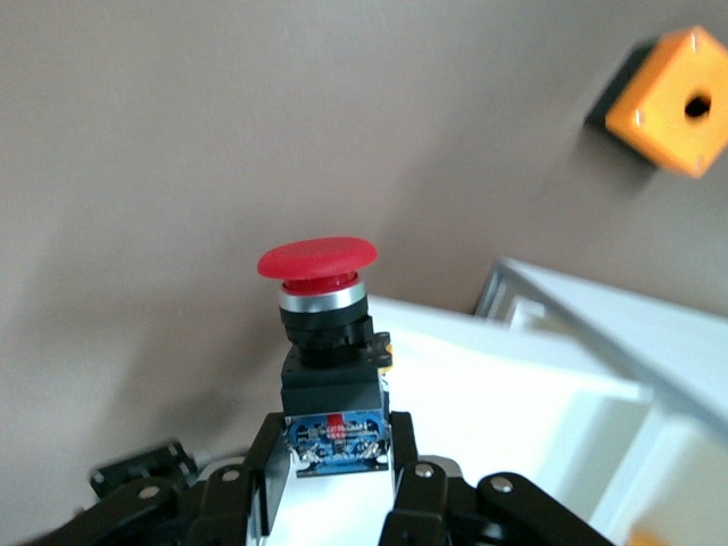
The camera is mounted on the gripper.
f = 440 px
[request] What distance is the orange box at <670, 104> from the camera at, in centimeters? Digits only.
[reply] 32.0
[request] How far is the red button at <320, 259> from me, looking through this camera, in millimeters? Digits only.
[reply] 142
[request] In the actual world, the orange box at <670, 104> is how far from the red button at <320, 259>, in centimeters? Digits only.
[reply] 32.1
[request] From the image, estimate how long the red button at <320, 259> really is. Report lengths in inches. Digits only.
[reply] 1.5
